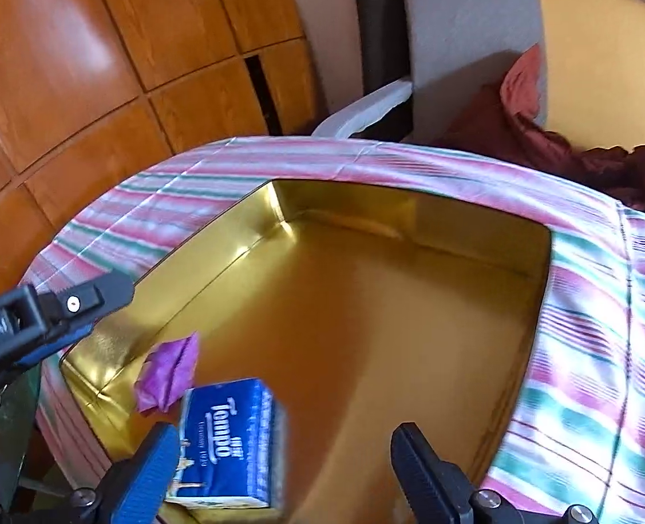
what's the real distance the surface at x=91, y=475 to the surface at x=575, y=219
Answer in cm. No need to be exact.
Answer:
48 centimeters
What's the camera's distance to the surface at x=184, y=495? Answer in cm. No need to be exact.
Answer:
14 centimeters
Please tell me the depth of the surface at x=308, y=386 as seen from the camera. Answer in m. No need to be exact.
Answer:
0.21 meters
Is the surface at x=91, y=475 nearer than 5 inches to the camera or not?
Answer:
nope
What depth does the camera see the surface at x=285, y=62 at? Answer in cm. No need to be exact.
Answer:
113 centimeters
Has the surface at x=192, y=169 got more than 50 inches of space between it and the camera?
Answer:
nope
